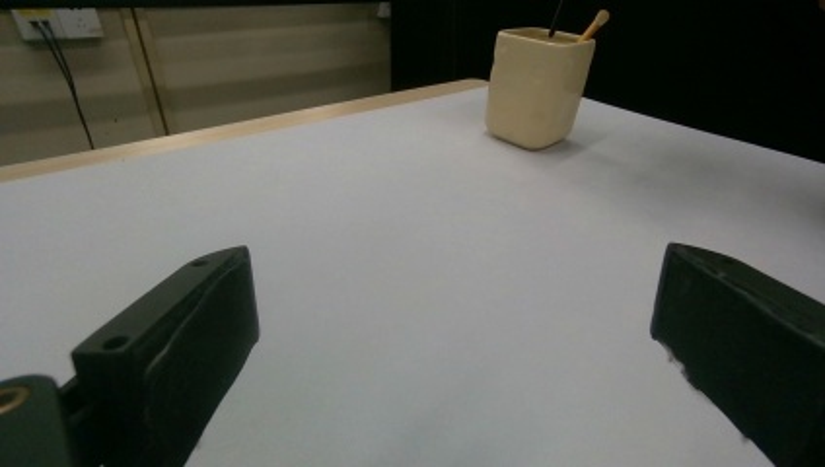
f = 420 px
Robot gripper fingers open to 20 cm: is the cream cup too wide to fit between them? (yes/no)
=> No
Does the cream cup need to be pushed right or left to be horizontally centred in the photo?
=> left
Please state how far the cream cup @ (538, 88) has to travel left/right, up/down and forward/back, in directions relative to the camera, to get to the wooden stick @ (594, 24). (Unit: centimeters) Round it.
=> right 6; up 7; forward 1
